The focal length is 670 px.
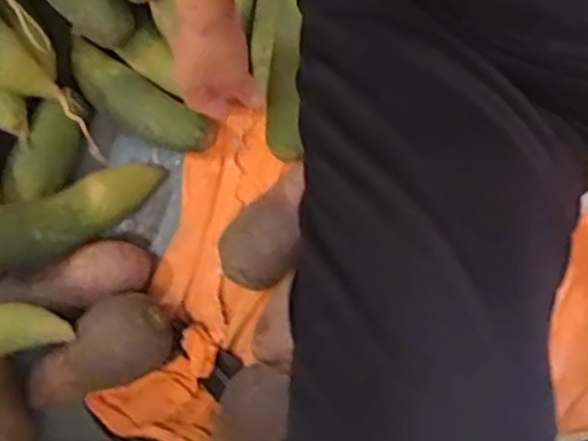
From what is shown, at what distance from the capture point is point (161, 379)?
2.191 ft

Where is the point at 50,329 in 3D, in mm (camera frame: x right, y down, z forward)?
(-210, 92, 637)

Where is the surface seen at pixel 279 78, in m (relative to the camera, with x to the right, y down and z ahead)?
(-0.011, -0.142, 0.657)

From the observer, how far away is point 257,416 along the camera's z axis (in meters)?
0.579

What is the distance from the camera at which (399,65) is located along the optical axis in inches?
12.86

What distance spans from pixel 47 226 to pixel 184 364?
179mm

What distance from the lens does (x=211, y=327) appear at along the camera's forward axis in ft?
2.217

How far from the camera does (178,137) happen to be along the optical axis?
0.698 meters

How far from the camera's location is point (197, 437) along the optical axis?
2.133 ft

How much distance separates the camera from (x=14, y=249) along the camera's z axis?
24.92 inches

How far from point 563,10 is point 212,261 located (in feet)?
1.555

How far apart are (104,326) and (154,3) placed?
310 mm

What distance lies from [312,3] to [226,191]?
13.52 inches

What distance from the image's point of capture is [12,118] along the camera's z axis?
0.692 metres

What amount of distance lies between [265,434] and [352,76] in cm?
34.8

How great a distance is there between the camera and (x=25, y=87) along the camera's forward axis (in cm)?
66.3

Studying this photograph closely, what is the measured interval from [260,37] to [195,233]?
0.212m

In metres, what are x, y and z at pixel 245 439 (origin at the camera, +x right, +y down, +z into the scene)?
(-0.035, 0.177, 0.574)
